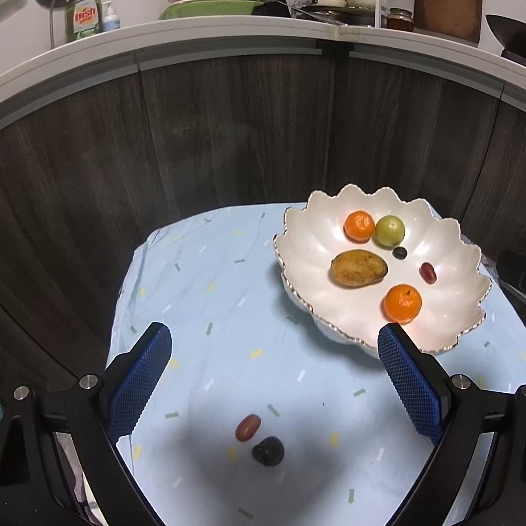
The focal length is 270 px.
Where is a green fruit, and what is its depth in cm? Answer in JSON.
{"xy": [390, 231], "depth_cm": 37.5}
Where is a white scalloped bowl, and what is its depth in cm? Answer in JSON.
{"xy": [348, 315], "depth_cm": 31.3}
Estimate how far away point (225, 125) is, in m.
0.468
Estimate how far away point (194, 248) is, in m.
0.406
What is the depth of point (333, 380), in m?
0.261
